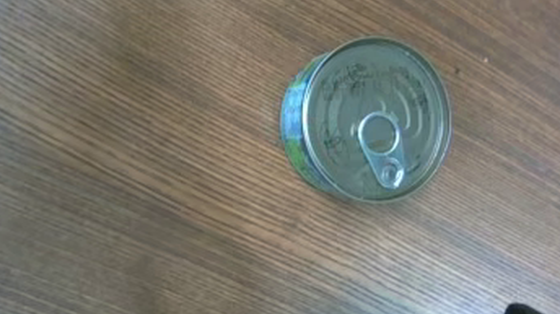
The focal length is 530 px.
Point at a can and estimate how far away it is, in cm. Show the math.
Position in the image: (365, 114)
Endpoints: (365, 38), (365, 200)
Size in the image = 200 - 38 = 162 px
Real size ~ 7.4 cm
Distance from the camera = focal length * real size / size in the image = 530 * 7.4 / 162 = 24.2 cm
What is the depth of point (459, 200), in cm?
28.9
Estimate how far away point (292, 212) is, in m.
0.264
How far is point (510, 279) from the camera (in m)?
0.297
